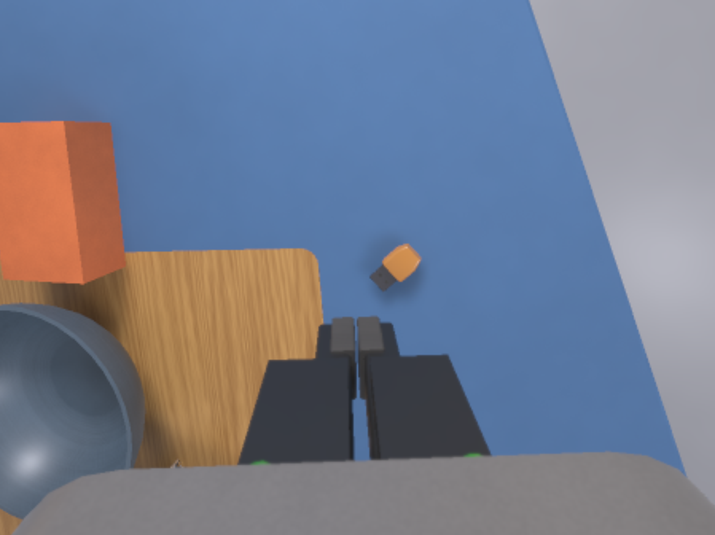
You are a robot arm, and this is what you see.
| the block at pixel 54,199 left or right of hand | left |
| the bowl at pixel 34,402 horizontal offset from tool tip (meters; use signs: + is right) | -0.226 |
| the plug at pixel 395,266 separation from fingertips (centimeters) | 10.3 |
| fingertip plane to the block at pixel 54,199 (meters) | 0.120 |
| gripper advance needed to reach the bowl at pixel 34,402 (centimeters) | 15.2 |
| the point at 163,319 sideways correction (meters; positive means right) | -0.125 |
